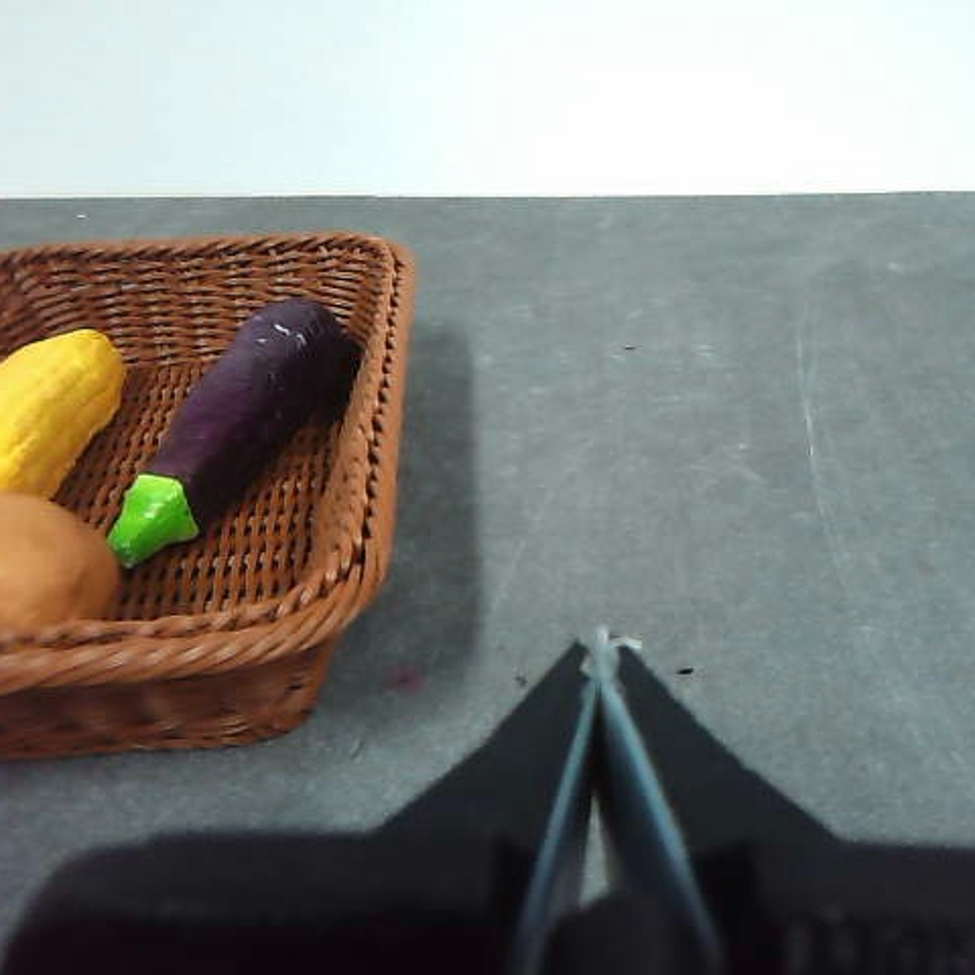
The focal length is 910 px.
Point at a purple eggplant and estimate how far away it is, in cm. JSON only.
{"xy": [289, 366], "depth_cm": 37.4}
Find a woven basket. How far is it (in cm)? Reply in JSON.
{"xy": [212, 651], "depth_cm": 21.7}
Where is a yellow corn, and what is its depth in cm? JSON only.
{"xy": [17, 427], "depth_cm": 32.1}
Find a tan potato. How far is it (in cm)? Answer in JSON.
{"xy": [27, 567], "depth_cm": 23.9}
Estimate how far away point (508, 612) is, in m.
0.30
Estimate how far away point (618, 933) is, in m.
0.08
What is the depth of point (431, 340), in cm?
47.8
